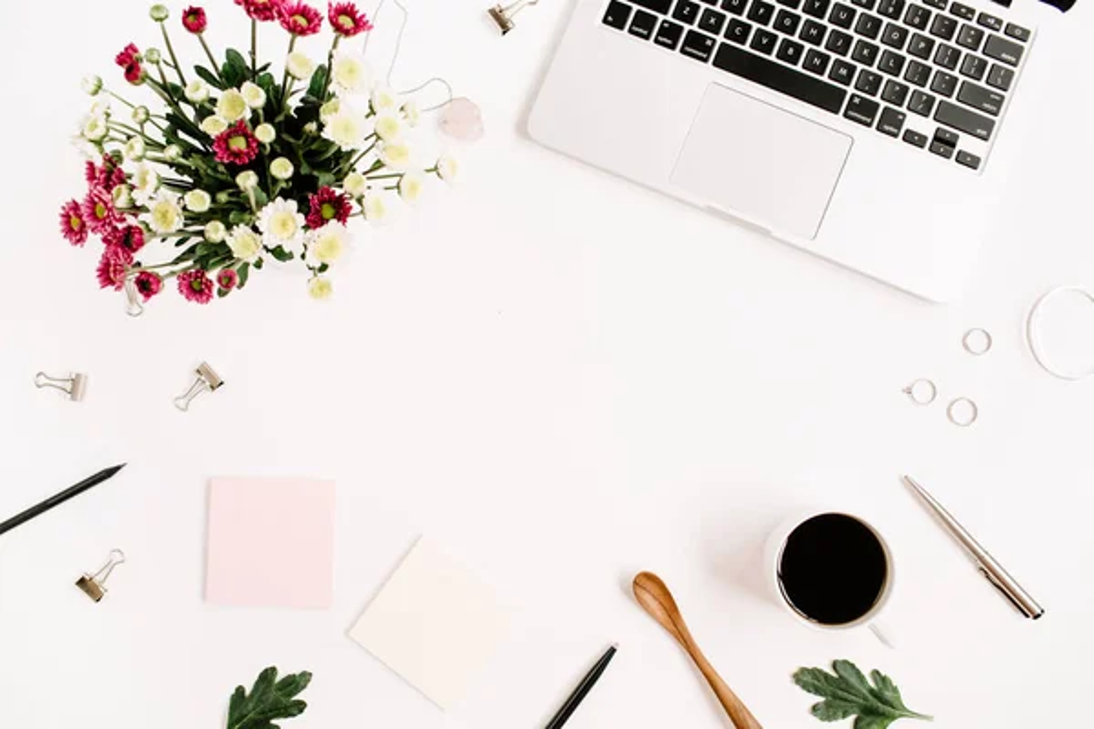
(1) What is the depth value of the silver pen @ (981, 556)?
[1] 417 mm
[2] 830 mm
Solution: 2
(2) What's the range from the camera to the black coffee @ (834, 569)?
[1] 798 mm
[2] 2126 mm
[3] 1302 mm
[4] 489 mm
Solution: 1
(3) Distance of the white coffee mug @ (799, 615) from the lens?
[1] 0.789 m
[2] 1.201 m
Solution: 1
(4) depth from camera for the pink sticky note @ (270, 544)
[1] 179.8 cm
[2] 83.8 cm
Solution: 2
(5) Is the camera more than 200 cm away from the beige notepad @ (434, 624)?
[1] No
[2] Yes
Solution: 1
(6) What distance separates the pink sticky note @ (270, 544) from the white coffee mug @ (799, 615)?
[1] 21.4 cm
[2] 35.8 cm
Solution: 2
